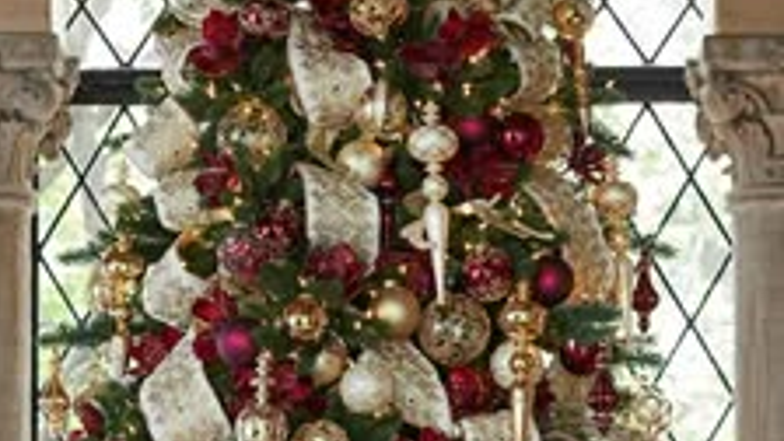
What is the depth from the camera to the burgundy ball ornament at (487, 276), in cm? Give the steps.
Opposite edges: (485, 247), (485, 306)
Physical size across the line of sight ≈ 10.5 cm
Size in pixels = 306 − 247 = 59 px
Focal length ≈ 4090 px
Distance = focal length × physical size ÷ size in pixels = 4090 × 10.5 ÷ 59 = 727.9 cm
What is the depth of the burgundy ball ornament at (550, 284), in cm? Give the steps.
Opposite edges: (551, 255), (551, 309)
Physical size across the line of sight ≈ 9.6 cm
Size in pixels = 309 − 255 = 54 px
Distance = focal length × physical size ÷ size in pixels = 4090 × 9.6 ÷ 54 = 727.1 cm
